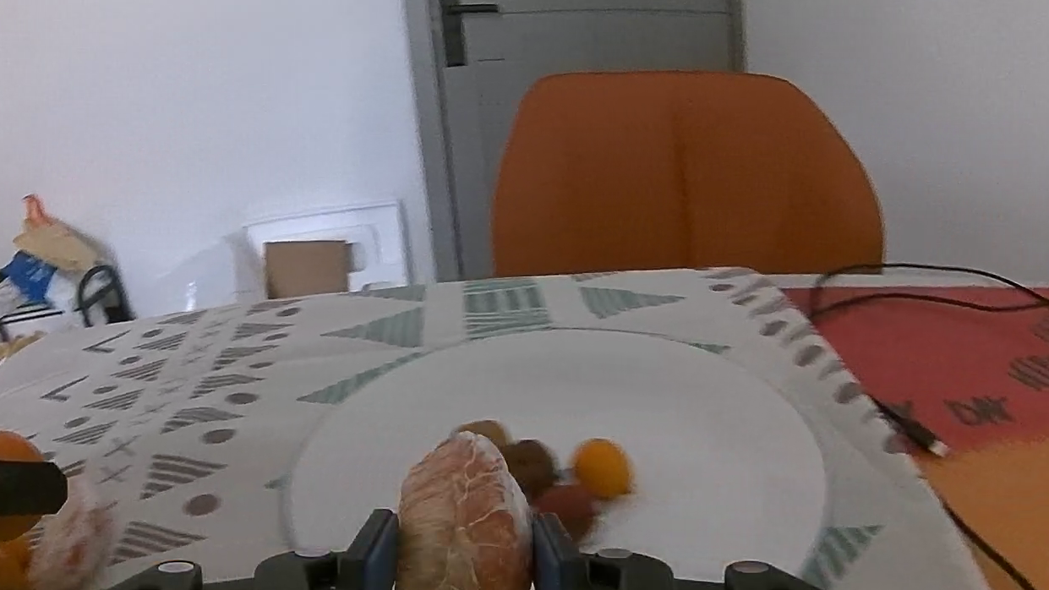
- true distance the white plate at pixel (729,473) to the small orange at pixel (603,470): 52 millimeters
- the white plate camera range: 237 millimeters
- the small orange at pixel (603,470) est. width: 23 millimeters
